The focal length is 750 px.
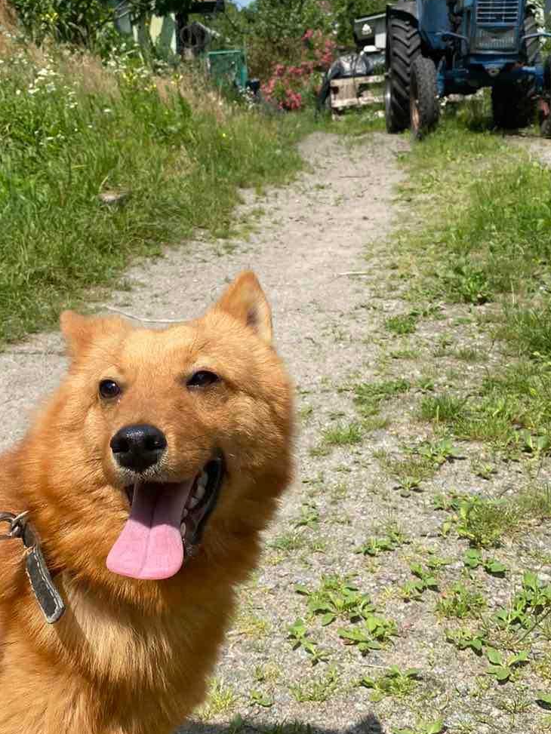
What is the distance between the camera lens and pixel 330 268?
7114mm

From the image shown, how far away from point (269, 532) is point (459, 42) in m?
11.8

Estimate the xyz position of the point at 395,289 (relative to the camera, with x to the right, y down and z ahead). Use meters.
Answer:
(1.01, -0.65, 6.36)

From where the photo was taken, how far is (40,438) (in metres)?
1.79

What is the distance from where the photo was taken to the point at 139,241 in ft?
24.5

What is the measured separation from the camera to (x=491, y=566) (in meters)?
3.04

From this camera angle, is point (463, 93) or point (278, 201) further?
point (463, 93)

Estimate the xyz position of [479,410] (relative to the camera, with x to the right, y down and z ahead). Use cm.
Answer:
(116, 25, 427)

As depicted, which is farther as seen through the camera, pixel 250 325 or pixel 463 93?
pixel 463 93

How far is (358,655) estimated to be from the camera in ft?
8.73

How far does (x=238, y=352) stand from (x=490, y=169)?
844 centimetres

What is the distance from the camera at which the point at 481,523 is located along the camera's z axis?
3.29 meters

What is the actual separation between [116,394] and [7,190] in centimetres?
571

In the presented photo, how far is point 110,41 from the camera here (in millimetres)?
11981

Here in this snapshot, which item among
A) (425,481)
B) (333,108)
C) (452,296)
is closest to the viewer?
(425,481)

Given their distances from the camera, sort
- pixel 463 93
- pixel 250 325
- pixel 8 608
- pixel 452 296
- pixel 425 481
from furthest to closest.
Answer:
pixel 463 93
pixel 452 296
pixel 425 481
pixel 250 325
pixel 8 608

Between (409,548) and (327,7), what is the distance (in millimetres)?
33313

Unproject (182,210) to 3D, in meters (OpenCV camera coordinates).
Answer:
(-1.00, -1.67, 8.13)

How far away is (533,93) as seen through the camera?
13134 millimetres

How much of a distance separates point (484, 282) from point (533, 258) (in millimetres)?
628

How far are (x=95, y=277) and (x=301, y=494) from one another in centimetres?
356

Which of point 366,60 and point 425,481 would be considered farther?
point 366,60

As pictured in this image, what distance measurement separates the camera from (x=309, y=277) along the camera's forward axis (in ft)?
22.8
